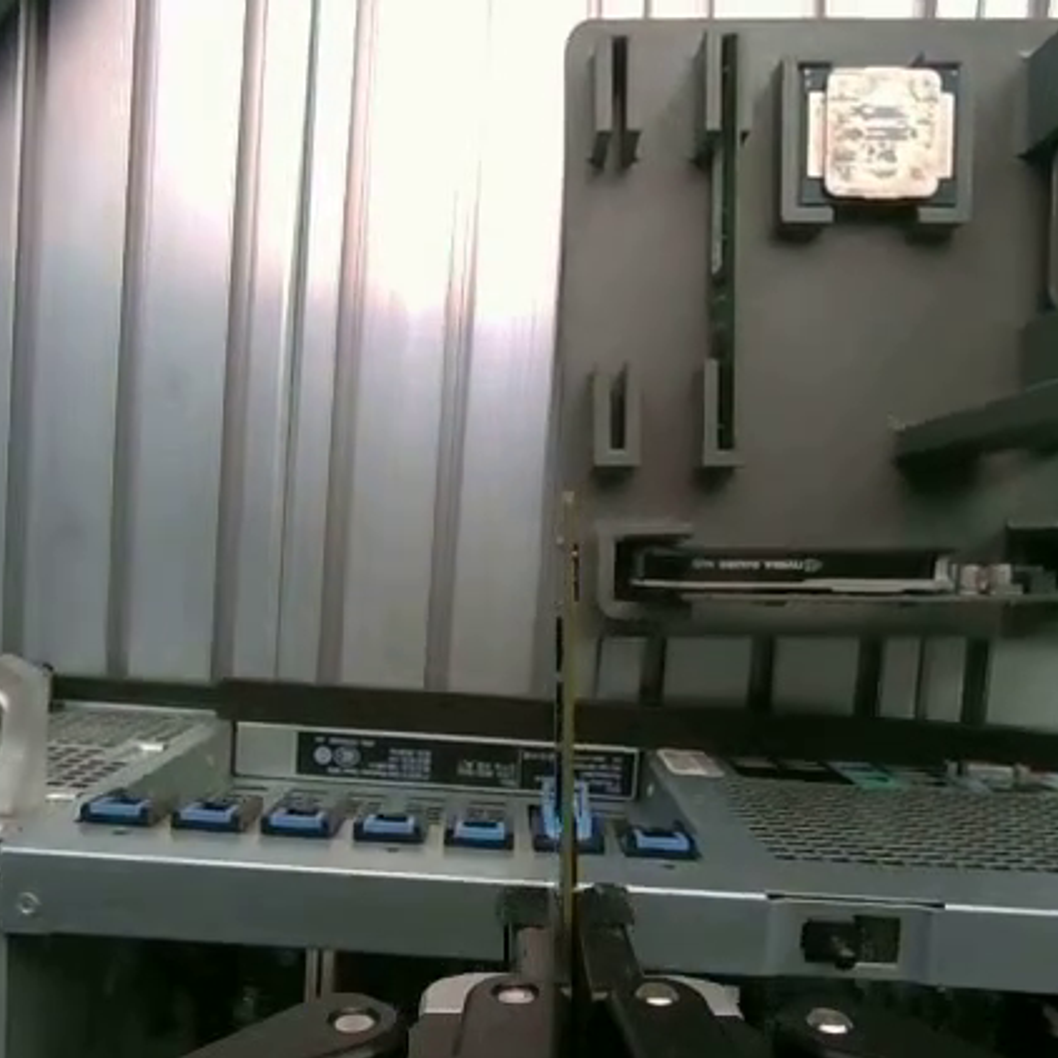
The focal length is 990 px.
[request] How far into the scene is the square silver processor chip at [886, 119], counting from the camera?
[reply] 331 mm
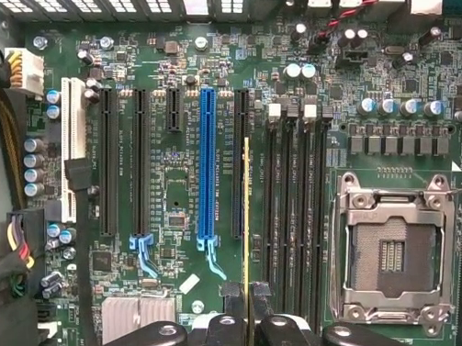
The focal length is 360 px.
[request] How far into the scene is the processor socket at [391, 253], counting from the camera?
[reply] 225 mm
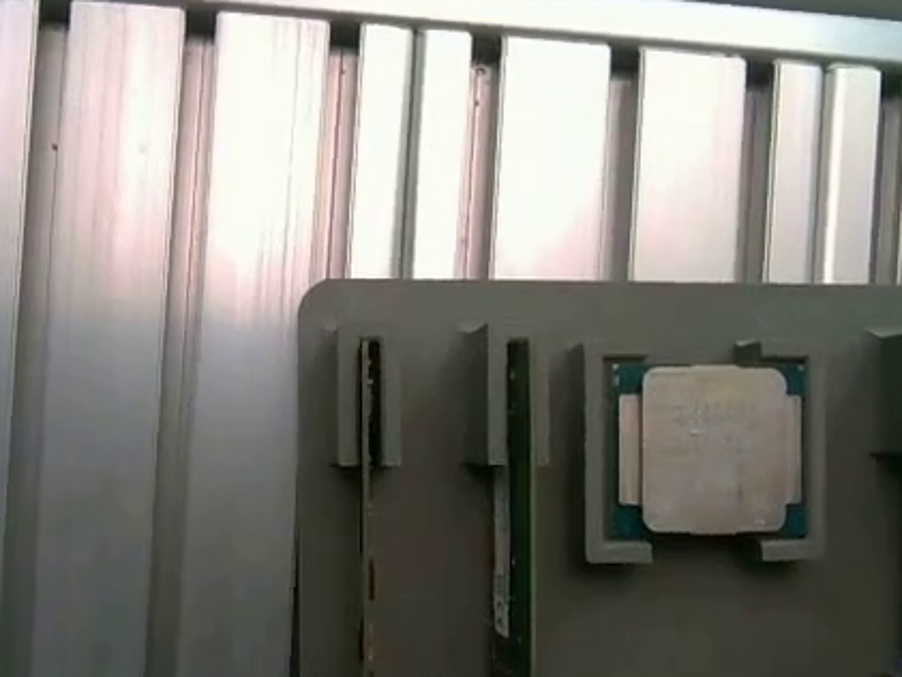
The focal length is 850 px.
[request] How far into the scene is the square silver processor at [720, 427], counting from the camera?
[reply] 217 mm
